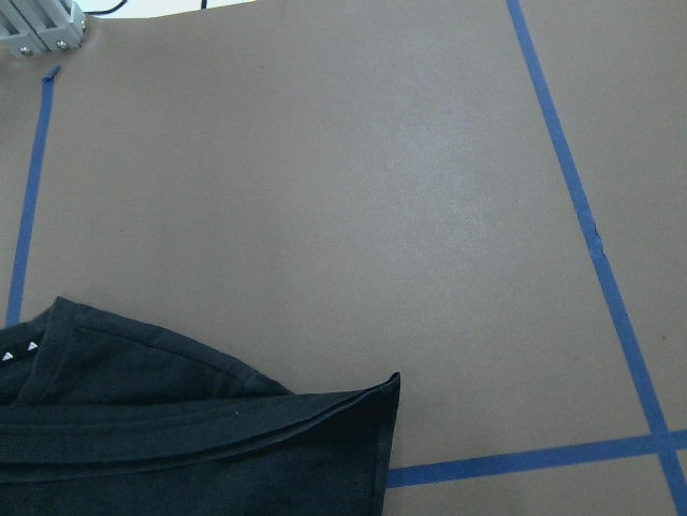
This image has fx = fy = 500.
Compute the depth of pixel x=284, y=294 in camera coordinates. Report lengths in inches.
13.1 in
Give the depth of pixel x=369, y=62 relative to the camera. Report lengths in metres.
0.404 m
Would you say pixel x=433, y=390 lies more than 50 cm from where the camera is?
no
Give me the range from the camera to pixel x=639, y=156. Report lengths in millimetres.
348 mm
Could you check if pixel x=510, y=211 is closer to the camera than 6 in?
no
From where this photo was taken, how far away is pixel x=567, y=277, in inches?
12.5 in
